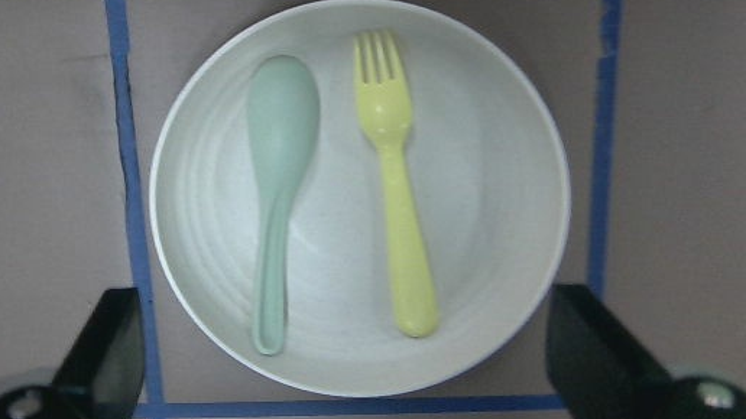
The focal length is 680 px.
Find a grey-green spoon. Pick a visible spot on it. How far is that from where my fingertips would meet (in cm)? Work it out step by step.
Where the fingertips would meet: pixel (344, 302), depth ≈ 15.9 cm
Grey-green spoon: pixel (281, 93), depth ≈ 32.6 cm
Ahead = object depth - fingertip depth = 32.6 - 15.9 = 16.7 cm
Right of the fingertips ≈ -1.8 cm
Down from the fingertips ≈ -6.0 cm
Total distance = sqrt(ahead^2 + right^2 + down^2) = sqrt(16.7^2 + (-1.8)^2 + (-6.0)^2) = 17.8 cm
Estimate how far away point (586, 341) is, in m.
0.12
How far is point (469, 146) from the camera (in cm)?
34.1
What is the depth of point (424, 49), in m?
0.33
